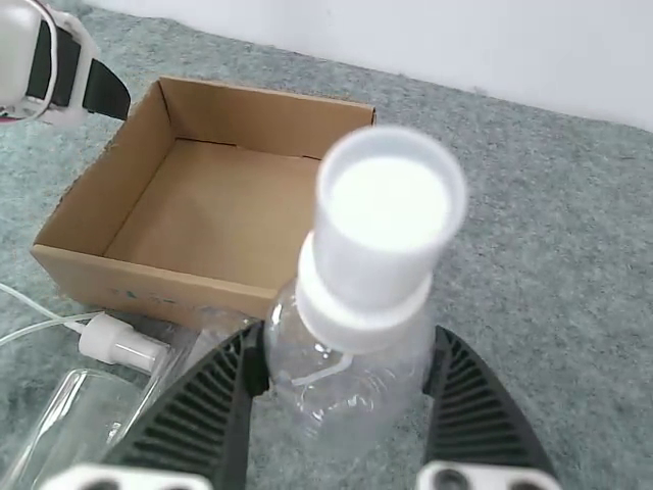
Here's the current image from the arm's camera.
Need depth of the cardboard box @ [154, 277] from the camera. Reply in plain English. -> The photo places the cardboard box @ [154, 277] at a depth of 216 mm.
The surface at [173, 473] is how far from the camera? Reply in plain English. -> The camera sees the surface at [173, 473] at a depth of 77 mm.
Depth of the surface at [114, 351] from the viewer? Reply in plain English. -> The surface at [114, 351] lies at roughly 234 mm from the camera.
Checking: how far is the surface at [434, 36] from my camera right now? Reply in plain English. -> The surface at [434, 36] has a depth from the camera of 366 mm.
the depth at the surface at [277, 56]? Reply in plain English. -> The distance between the lens and the surface at [277, 56] is 402 mm.
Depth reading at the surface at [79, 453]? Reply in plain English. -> Seen from the camera, the surface at [79, 453] lies at a depth of 219 mm.
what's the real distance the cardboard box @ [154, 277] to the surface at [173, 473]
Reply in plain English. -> Measured in 3D, the distance from the cardboard box @ [154, 277] to the surface at [173, 473] is 153 mm.
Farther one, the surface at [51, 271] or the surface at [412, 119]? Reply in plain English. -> Between the surface at [412, 119] and the surface at [51, 271], the one that lies farther from the camera is the surface at [412, 119].
